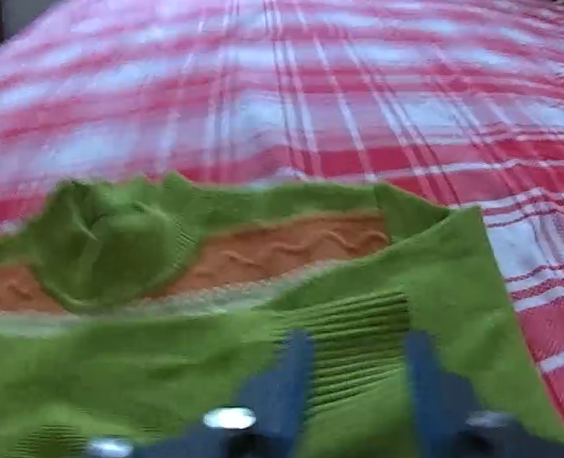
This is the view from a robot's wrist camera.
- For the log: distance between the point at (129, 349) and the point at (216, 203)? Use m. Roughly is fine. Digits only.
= 0.10
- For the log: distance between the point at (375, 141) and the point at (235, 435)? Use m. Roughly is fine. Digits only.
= 0.27
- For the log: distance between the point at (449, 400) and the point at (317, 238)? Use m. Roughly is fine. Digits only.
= 0.15
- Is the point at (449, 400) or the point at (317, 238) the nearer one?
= point at (449, 400)
